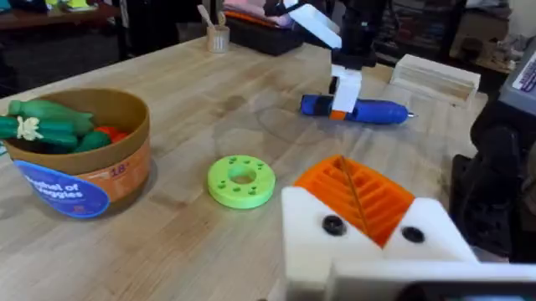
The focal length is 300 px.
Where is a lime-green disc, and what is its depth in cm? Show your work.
Position in the image: (240, 175)
Endpoints: (208, 182), (275, 182)
Size in pixels = 275 - 208 = 67 px
Actual size: about 8.5 cm
Distance from the camera = focal length * actual size / size in pixels = 300 * 8.5 / 67 = 38.1 cm
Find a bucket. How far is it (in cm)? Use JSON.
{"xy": [88, 183], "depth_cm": 29.7}
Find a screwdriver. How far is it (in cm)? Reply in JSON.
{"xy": [378, 112], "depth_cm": 57.2}
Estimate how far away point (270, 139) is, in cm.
51.2
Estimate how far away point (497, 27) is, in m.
1.658
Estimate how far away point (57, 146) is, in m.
0.306
